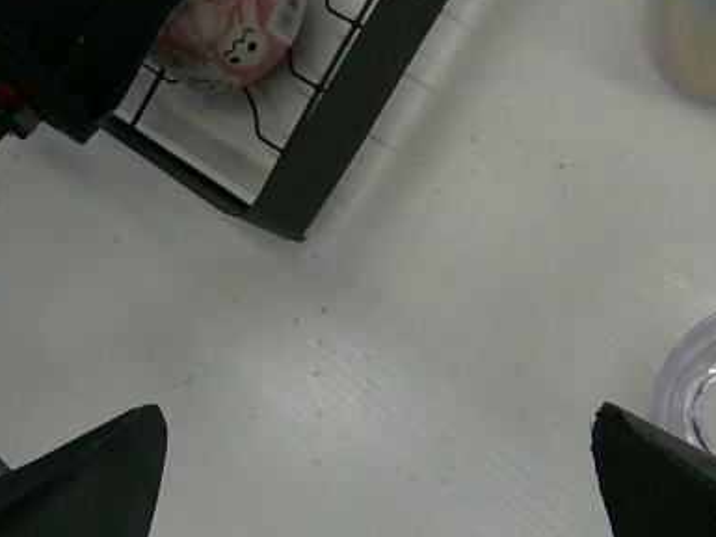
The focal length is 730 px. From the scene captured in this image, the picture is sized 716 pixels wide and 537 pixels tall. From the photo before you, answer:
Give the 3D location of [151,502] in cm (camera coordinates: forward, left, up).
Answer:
(14.0, 4.0, -4.5)

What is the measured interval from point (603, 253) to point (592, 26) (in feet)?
0.352

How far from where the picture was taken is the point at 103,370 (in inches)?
16.15

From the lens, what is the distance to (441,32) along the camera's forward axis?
370 mm

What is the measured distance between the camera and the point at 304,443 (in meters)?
0.362

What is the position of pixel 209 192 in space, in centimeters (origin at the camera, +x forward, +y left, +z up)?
(32.6, 6.5, 3.3)

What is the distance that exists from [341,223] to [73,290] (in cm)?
16.8

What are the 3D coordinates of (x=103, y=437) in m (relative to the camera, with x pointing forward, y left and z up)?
(0.123, 0.043, -0.029)

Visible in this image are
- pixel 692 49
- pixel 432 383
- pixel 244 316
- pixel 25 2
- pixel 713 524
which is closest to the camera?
pixel 713 524

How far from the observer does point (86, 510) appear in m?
0.110

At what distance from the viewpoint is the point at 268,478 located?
0.366 metres

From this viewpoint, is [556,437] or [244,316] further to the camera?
[244,316]

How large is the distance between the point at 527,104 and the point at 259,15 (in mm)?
129

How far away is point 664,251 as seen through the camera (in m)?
0.317

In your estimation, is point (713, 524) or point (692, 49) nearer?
point (713, 524)

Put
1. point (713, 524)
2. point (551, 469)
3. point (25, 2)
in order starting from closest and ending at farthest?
1. point (713, 524)
2. point (25, 2)
3. point (551, 469)

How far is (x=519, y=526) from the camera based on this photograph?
12.60 inches

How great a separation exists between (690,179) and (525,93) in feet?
0.281

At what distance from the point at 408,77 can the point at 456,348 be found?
0.138m

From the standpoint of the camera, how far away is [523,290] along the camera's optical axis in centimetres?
33.6

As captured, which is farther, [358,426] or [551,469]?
[358,426]

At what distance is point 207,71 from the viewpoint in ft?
1.116

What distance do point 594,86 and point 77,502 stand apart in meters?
0.301
